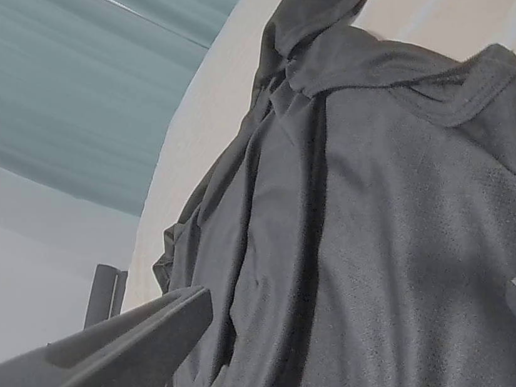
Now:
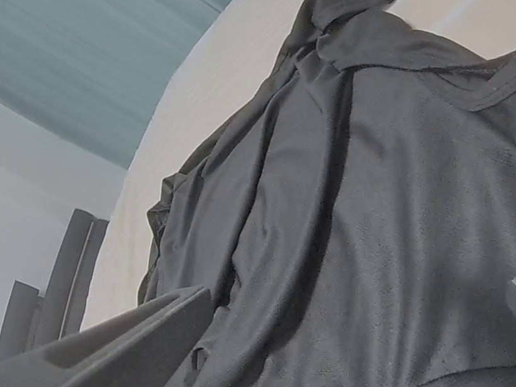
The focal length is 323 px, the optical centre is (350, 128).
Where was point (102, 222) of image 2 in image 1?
[123, 274]
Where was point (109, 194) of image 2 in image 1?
[126, 245]
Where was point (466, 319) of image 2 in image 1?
[469, 384]
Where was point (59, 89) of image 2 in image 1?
[63, 149]
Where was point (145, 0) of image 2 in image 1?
[133, 49]
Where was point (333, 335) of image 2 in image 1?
out of view
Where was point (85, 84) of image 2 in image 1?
[88, 140]
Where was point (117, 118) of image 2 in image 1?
[125, 169]
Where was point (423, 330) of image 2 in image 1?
out of view
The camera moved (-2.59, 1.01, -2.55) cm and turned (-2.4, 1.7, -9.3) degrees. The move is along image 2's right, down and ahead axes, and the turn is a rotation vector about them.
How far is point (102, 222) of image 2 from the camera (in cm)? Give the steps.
Match in image 1: (123, 274)
Lens distortion: too large to triangulate
Depth ≈ 197.3 cm
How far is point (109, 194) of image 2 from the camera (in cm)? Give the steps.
Match in image 1: (126, 245)
Lens distortion: too large to triangulate
Depth ≈ 211.9 cm
